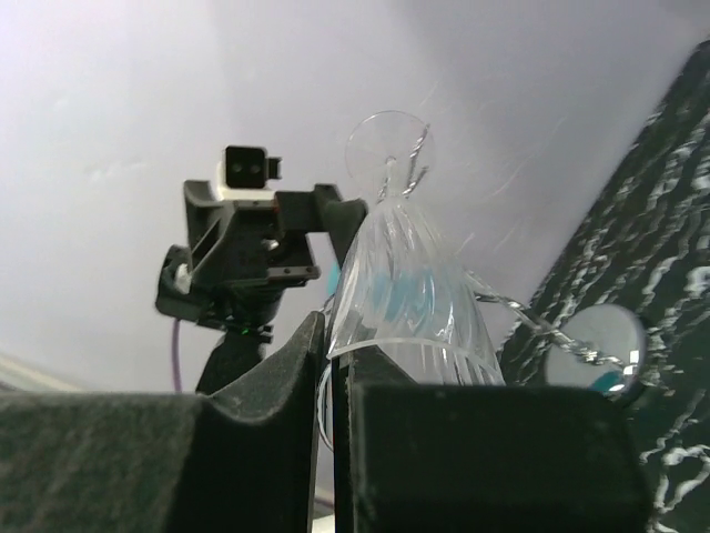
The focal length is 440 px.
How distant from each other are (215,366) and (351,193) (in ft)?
1.26

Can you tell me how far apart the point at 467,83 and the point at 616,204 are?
292 mm

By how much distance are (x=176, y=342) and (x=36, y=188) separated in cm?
32.9

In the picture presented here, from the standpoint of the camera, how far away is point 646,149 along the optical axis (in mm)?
652

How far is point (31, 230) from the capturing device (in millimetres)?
696

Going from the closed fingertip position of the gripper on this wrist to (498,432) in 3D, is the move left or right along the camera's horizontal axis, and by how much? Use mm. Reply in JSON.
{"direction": "right", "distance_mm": 19}

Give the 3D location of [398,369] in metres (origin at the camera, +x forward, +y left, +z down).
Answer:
(0.092, -0.009, 0.021)

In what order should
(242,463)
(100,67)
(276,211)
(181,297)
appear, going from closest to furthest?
(242,463)
(276,211)
(181,297)
(100,67)

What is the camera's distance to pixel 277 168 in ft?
1.47

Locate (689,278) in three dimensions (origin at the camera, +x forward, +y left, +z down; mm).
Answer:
(484, -374, 8)

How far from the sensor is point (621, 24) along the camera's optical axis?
0.67 m

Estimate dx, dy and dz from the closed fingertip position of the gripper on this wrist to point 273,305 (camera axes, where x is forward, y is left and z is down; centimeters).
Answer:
(28.7, 7.4, 1.8)

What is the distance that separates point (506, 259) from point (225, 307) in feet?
1.66

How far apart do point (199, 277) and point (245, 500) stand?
0.972ft

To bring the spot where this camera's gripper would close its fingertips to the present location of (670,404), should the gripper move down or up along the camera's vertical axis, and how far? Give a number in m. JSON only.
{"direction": "down", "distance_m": 0.118}

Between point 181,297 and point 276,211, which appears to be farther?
point 181,297

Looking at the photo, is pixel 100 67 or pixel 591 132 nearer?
pixel 100 67

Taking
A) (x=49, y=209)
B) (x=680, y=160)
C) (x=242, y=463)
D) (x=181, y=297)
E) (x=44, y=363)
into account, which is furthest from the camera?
(x=44, y=363)

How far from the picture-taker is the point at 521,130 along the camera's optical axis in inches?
27.56

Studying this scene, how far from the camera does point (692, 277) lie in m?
0.48

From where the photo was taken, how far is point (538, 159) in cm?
71.3

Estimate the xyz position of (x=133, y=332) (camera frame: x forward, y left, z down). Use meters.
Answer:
(0.749, 0.384, 0.107)

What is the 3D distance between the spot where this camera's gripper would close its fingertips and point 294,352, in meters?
0.05

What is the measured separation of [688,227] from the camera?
516 mm

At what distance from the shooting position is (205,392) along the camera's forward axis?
41.6 centimetres

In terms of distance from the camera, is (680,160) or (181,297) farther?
(680,160)

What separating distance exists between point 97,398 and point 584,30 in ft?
2.73
